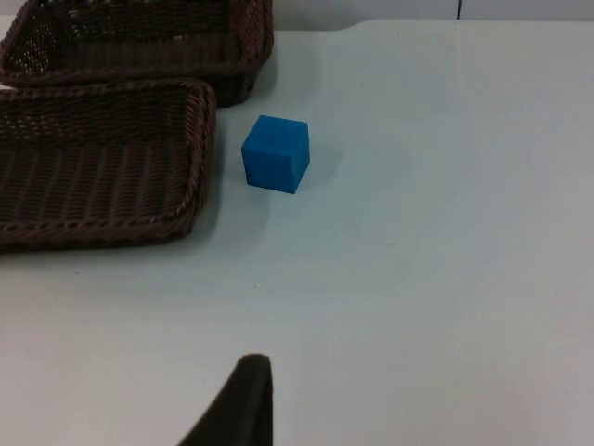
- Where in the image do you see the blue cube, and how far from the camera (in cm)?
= [276, 153], 50.6 cm
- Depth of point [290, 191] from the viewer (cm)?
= 53.9
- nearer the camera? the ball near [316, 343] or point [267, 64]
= ball not visible
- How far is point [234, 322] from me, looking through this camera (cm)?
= 45.3
